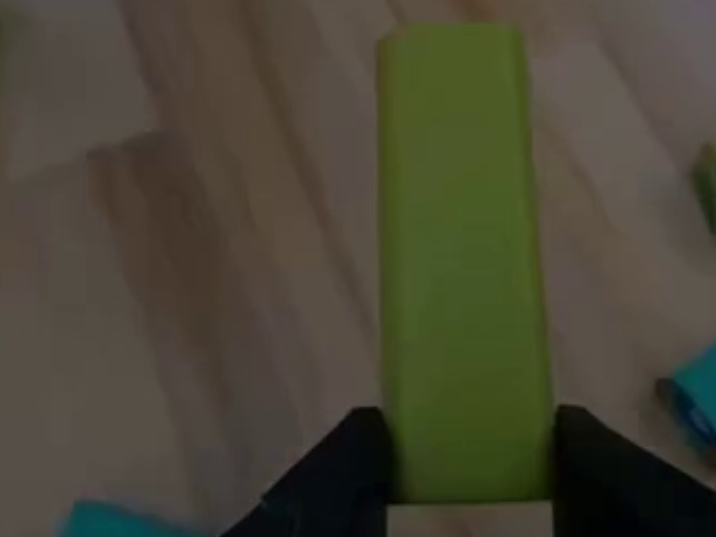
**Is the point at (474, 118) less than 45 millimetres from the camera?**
No

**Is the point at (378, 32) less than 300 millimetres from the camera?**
Yes

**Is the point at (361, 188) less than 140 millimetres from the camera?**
No

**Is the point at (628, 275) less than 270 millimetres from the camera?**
Yes

